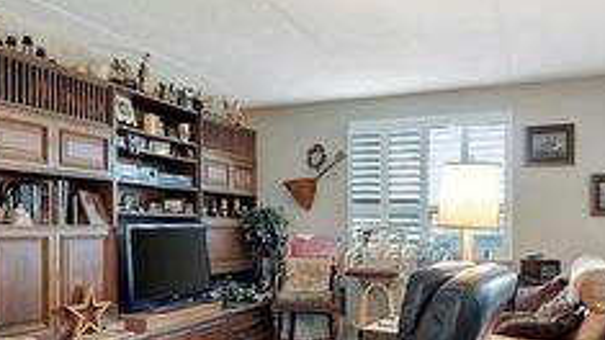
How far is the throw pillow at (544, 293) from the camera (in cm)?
374.3
